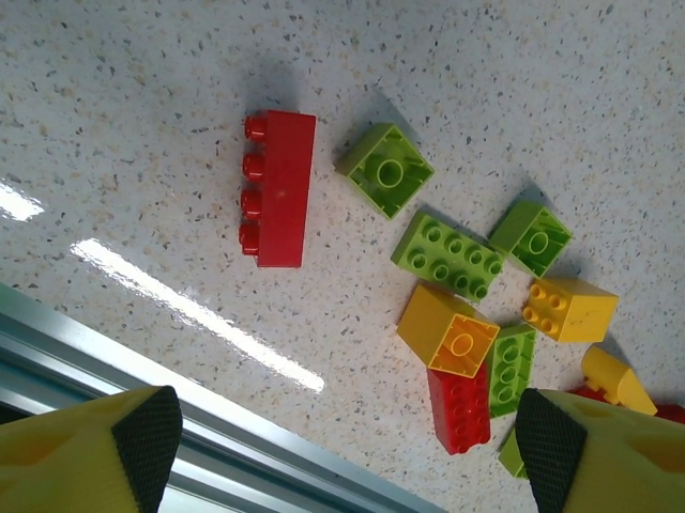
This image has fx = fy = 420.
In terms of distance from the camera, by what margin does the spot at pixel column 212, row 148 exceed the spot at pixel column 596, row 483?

about 4.7 inches

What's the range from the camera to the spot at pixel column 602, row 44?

about 9.0 inches

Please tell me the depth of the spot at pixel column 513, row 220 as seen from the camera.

about 9.3 inches

